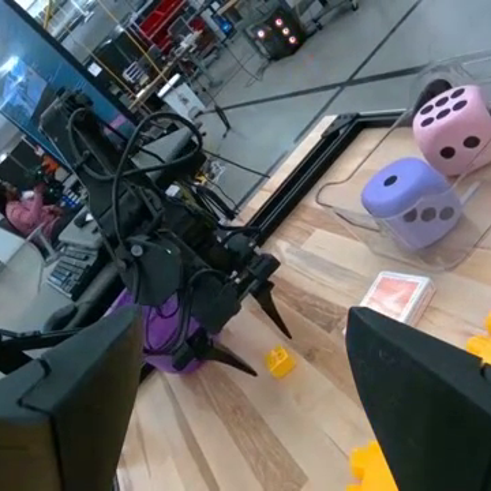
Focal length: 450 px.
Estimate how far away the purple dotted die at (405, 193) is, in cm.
52.0
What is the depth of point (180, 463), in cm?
58.6
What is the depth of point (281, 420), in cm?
51.2
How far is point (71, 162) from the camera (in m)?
0.583
